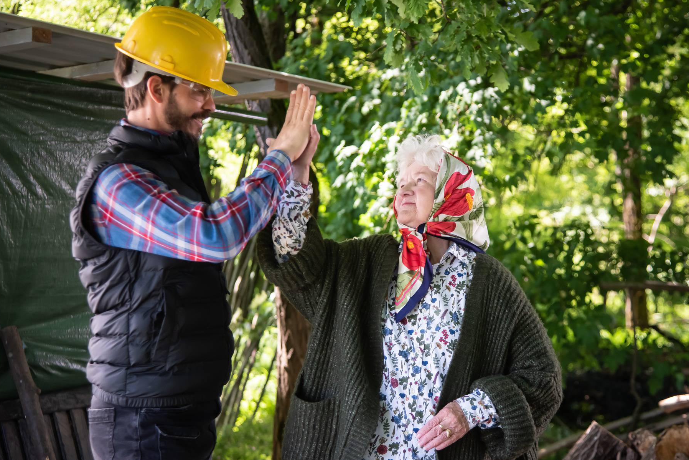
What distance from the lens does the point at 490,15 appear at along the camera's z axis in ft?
10.9

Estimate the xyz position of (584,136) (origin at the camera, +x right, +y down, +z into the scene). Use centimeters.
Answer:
(181, -70, 535)

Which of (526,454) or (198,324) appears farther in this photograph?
(526,454)

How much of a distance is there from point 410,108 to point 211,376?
317 centimetres

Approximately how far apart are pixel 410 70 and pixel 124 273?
186 centimetres

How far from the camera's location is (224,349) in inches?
83.0

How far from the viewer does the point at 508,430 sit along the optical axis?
7.64 ft

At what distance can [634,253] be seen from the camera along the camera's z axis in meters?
5.80

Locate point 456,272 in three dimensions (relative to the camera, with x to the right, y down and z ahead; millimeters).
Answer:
(400, 150, 2527)

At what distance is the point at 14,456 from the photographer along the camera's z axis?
3.02 meters

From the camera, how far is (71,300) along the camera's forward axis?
3390mm

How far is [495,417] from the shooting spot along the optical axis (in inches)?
91.9

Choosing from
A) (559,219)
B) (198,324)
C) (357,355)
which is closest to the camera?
(198,324)

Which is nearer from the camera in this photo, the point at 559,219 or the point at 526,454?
the point at 526,454

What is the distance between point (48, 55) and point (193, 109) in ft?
4.02

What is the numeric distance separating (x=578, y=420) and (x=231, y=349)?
667cm

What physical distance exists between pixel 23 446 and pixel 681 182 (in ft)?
41.6

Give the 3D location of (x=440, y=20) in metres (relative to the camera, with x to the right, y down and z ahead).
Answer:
(0.49, -1.07, 3.62)

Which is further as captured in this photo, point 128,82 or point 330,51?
point 330,51

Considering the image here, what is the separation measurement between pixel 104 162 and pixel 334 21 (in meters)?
4.83

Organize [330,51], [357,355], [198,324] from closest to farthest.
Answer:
[198,324]
[357,355]
[330,51]

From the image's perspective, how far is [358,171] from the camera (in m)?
4.82

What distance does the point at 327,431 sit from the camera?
2428 millimetres
